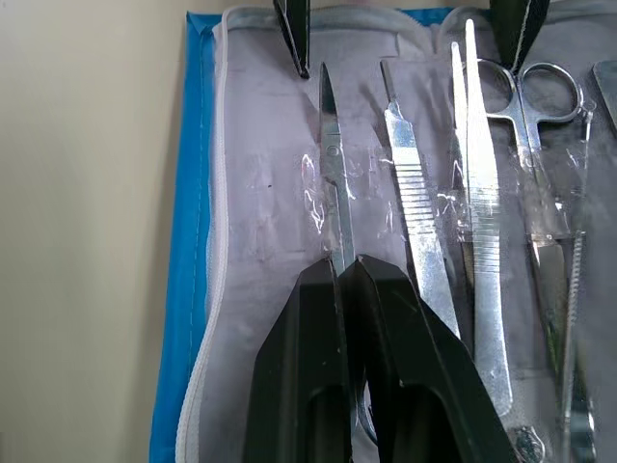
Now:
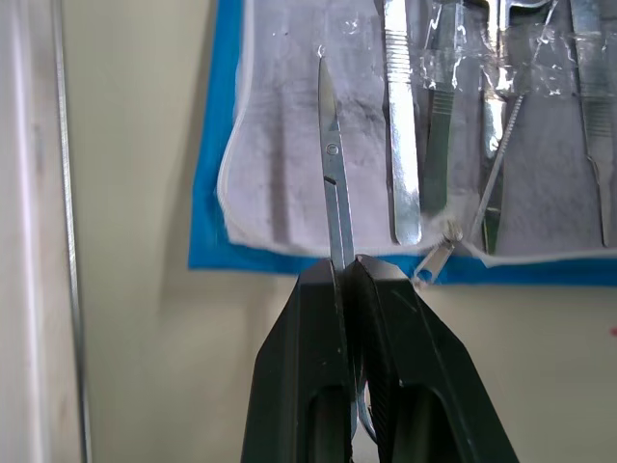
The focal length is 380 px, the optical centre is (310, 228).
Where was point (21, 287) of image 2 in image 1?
out of view
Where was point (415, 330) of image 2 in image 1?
on the gripper
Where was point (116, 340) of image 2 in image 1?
out of view
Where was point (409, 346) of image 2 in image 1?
on the gripper
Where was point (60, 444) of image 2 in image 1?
out of view
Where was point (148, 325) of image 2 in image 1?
out of view
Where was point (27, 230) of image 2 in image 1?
out of view
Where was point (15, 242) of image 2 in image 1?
out of view
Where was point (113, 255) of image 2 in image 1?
out of view
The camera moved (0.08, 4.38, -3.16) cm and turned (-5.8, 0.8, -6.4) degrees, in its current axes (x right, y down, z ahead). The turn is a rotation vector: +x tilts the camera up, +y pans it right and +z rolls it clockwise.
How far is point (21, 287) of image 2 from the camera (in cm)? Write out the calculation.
In image 1: out of view, so can't triangulate
Estimated depth ≈ 14.2 cm
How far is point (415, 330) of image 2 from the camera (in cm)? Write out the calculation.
In image 1: it moves with the camera, so can't triangulate
Estimated depth ≈ 6.6 cm
